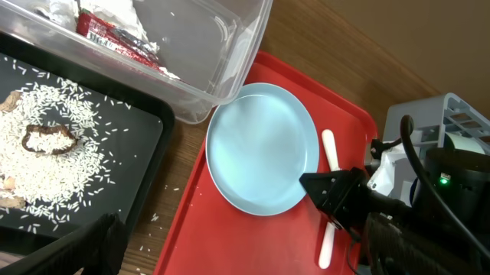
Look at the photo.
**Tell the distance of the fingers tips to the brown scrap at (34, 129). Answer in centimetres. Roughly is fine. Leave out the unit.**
26

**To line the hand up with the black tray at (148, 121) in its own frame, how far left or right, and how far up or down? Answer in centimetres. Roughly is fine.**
left by 12 / down by 5

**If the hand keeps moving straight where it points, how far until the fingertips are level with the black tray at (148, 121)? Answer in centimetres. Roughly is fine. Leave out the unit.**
22

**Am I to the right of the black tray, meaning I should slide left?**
Yes

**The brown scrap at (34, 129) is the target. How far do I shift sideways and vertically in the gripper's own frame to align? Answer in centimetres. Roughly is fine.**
left by 21 / down by 3

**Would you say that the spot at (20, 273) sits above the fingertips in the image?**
No

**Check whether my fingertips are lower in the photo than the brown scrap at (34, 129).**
Yes

